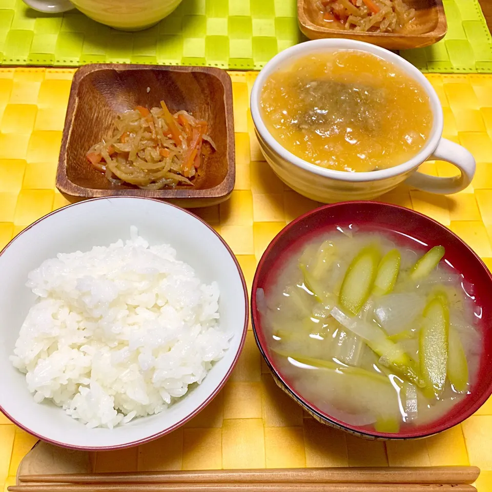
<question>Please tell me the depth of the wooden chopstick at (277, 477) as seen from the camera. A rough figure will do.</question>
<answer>The z-distance from the camera to the wooden chopstick at (277, 477) is 31 cm.</answer>
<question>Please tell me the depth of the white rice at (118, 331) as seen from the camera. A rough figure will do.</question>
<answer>The z-distance from the camera to the white rice at (118, 331) is 31 cm.</answer>
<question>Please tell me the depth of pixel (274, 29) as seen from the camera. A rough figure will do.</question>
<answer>The z-distance from the camera to pixel (274, 29) is 47 cm.</answer>
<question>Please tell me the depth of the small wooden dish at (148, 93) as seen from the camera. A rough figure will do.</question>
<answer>The z-distance from the camera to the small wooden dish at (148, 93) is 42 cm.</answer>
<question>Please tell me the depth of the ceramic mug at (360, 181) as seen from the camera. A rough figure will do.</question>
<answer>The z-distance from the camera to the ceramic mug at (360, 181) is 35 cm.</answer>
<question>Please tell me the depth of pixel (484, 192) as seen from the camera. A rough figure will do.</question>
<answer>The z-distance from the camera to pixel (484, 192) is 41 cm.</answer>
